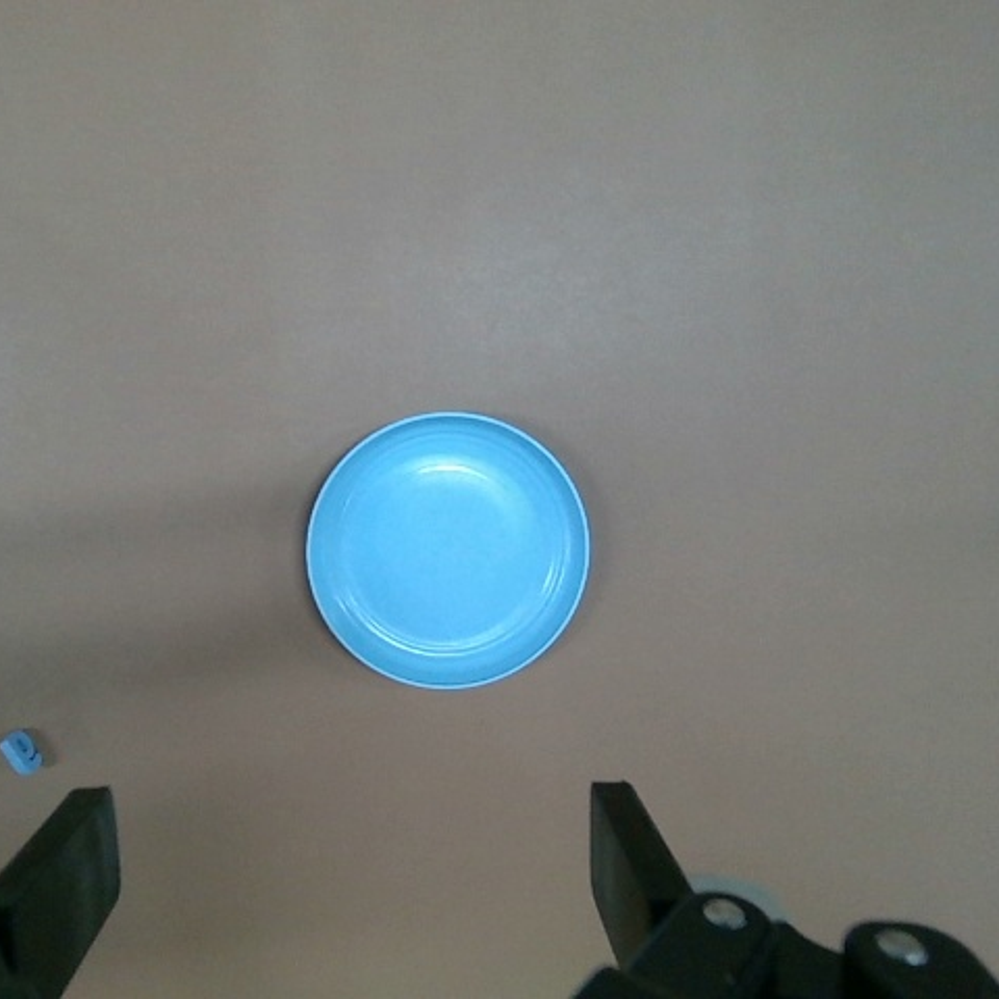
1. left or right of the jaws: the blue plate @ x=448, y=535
Right.
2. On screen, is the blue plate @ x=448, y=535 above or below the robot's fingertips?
Above.
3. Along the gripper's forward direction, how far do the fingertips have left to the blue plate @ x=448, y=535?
About 41.9 centimetres.
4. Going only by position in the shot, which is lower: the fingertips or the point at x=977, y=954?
The point at x=977, y=954.
